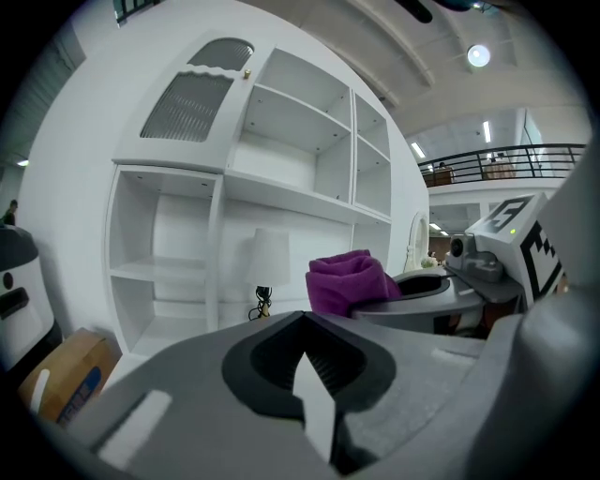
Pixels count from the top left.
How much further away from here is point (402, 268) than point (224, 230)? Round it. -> About 71 centimetres
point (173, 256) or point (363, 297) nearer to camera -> Point (363, 297)
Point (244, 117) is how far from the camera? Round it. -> About 37 centimetres
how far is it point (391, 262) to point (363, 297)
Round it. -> About 122 centimetres
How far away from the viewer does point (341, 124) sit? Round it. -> About 44 centimetres
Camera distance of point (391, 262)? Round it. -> About 108 centimetres
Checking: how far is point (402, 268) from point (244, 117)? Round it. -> About 163 centimetres
